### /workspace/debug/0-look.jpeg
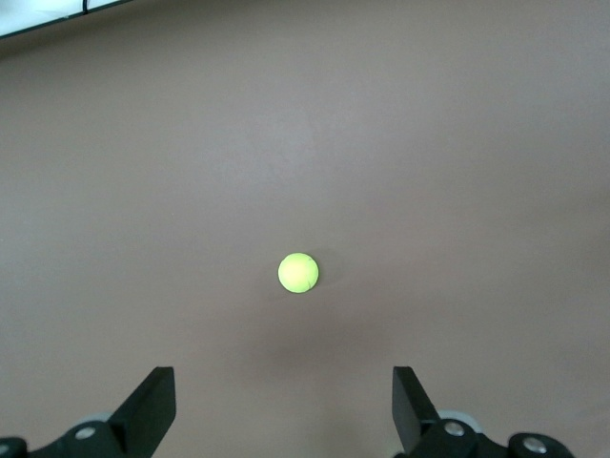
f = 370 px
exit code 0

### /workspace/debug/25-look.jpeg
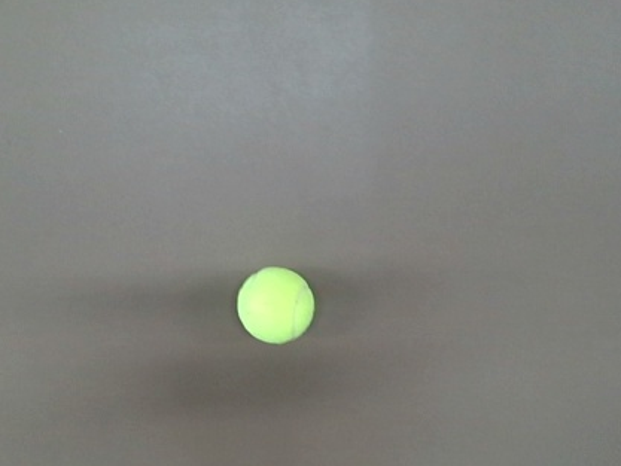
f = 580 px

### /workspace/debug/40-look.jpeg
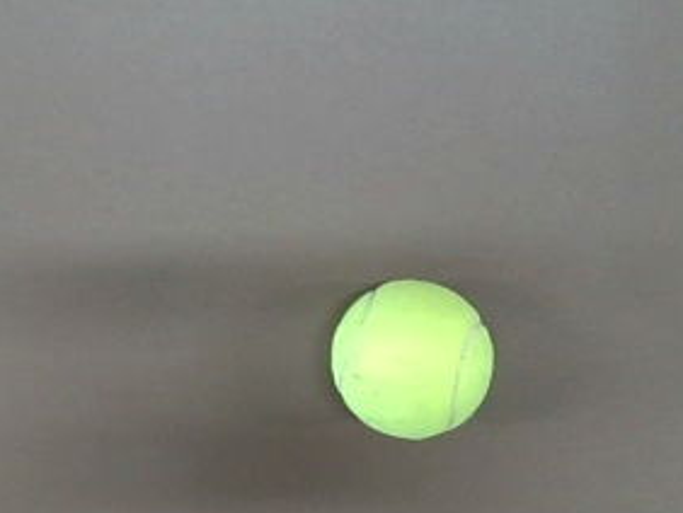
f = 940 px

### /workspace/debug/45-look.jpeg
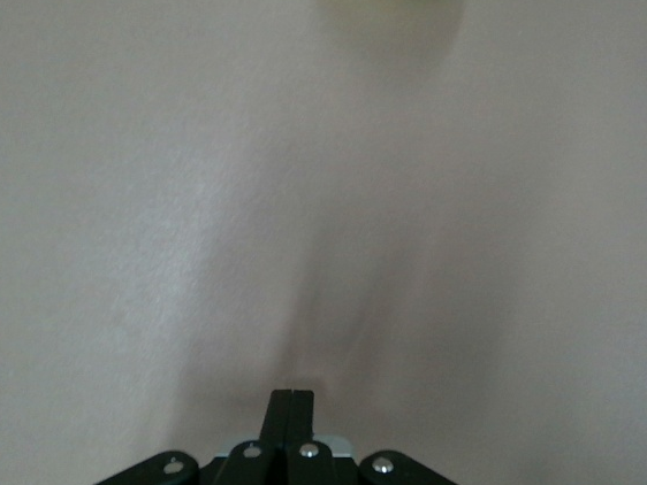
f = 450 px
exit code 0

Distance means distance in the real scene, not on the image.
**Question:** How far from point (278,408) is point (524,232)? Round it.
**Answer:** Somewhere around 12 centimeters.

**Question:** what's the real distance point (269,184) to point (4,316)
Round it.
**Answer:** I get 11 centimeters.

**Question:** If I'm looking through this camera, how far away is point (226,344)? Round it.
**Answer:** 17 centimeters from the camera.

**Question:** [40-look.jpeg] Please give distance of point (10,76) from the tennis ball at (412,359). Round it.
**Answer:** I'd say 21 centimeters.

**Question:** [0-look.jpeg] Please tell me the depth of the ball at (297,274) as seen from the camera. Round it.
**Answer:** Roughly 60 centimeters.

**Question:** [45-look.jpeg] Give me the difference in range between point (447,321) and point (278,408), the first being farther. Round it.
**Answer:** by 3 centimeters

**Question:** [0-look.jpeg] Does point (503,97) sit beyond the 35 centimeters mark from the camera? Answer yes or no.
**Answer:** Yes.

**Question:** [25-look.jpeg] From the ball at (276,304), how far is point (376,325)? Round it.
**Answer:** I'd say 11 centimeters.

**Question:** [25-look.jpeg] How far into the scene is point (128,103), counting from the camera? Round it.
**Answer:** Maybe 49 centimeters.

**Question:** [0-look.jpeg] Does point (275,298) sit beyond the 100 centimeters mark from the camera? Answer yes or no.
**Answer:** No.

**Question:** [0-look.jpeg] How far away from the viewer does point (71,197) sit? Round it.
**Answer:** 64 centimeters from the camera.

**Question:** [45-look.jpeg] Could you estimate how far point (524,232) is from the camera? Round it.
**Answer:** Roughly 18 centimeters.

